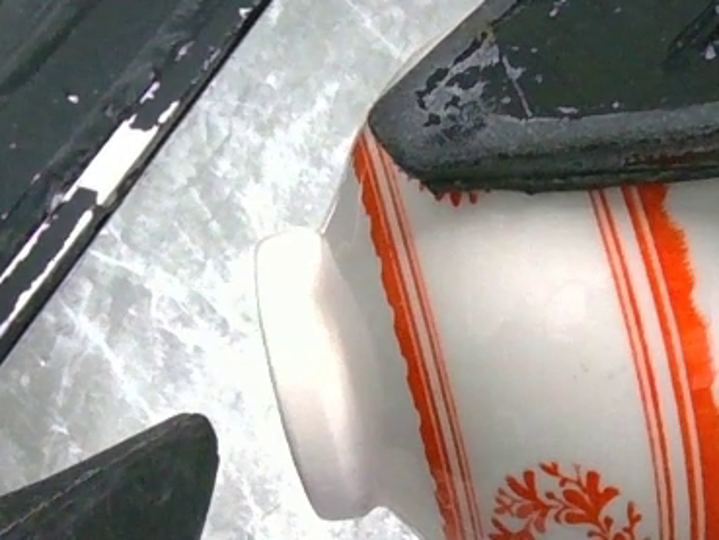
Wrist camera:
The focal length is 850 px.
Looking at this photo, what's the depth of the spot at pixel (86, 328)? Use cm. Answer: 28.3 centimetres
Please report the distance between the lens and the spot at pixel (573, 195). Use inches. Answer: 3.8 inches
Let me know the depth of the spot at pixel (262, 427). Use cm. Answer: 30.3 centimetres
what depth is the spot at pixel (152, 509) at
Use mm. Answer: 129 millimetres
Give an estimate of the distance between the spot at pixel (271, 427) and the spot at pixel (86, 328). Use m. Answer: 0.070 metres
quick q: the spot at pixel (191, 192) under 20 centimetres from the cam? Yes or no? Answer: no
